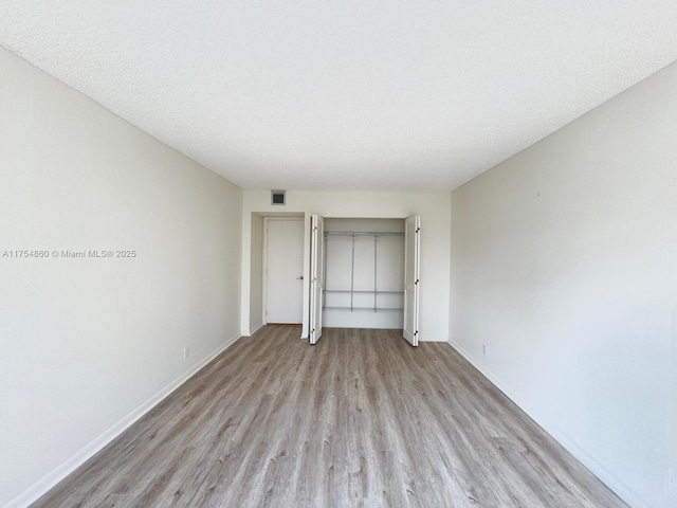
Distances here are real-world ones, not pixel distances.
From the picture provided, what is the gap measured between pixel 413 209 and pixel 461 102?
2884mm

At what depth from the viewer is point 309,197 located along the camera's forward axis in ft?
15.6

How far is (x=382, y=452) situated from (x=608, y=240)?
208 centimetres

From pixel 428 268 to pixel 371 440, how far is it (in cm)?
306

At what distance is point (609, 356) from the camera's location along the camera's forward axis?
1.82m

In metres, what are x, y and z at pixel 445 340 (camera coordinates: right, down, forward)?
(1.76, 1.41, 4.68)

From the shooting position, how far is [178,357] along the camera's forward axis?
297 centimetres

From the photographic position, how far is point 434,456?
2.02 meters

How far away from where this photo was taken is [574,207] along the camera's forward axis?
2.12 m

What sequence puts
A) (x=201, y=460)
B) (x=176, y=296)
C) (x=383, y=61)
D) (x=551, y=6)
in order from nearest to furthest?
(x=551, y=6) → (x=383, y=61) → (x=201, y=460) → (x=176, y=296)

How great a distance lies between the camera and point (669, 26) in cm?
125

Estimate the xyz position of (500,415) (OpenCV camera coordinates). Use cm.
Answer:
(144, 143, 254)

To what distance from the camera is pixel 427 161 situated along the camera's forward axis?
314 centimetres

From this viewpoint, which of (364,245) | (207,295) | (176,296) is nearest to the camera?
(176,296)

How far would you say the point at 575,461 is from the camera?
1.97m

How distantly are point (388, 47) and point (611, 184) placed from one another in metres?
1.66

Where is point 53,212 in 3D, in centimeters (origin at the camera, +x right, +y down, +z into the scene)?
(-171, -25, 171)

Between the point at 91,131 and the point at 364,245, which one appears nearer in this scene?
the point at 91,131

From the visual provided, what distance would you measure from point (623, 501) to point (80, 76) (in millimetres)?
4030

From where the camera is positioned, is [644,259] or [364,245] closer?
[644,259]

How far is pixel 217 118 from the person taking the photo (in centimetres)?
218

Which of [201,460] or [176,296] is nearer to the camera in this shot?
[201,460]

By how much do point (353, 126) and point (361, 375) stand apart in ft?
8.76
